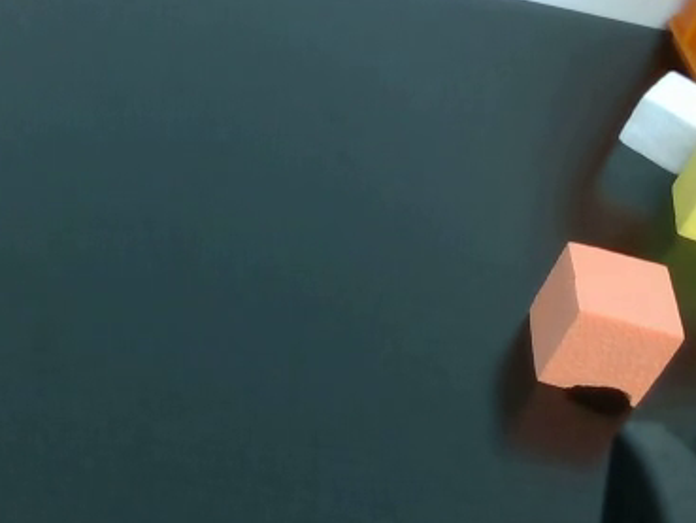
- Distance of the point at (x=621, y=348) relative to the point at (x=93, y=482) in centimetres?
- approximately 18 cm
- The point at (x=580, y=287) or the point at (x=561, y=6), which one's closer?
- the point at (x=580, y=287)
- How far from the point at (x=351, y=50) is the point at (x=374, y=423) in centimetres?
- approximately 22 cm
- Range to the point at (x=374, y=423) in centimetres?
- approximately 37 cm
